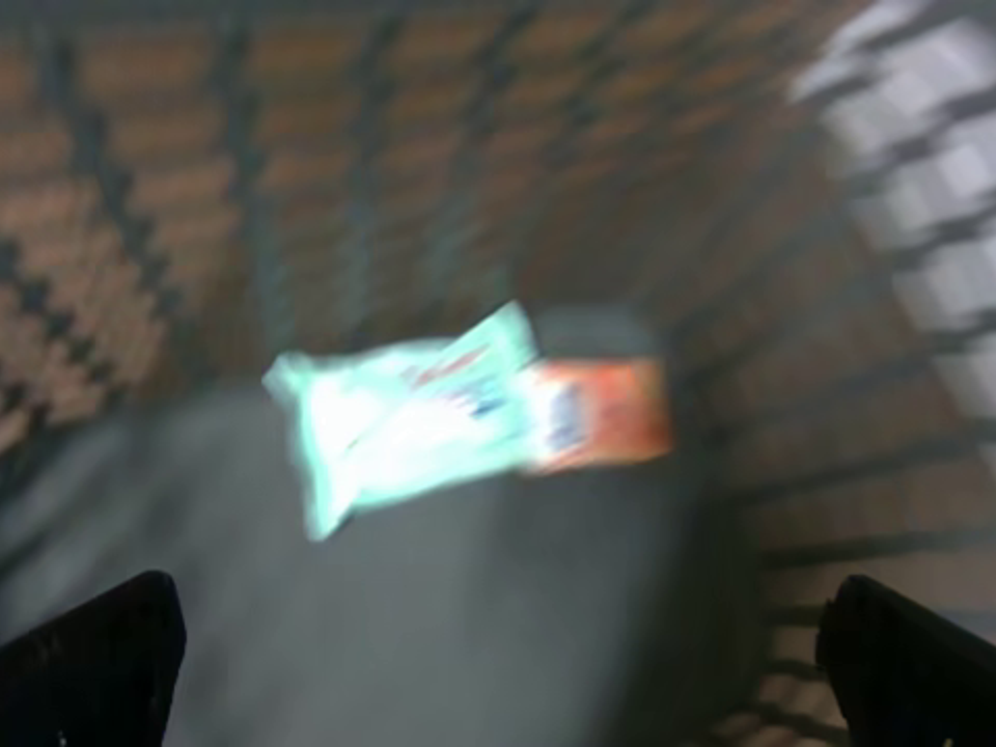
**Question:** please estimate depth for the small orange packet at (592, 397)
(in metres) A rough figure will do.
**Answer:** Roughly 0.35 metres from the viewpoint.

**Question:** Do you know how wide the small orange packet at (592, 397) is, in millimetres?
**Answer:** Somewhere near 52 millimetres.

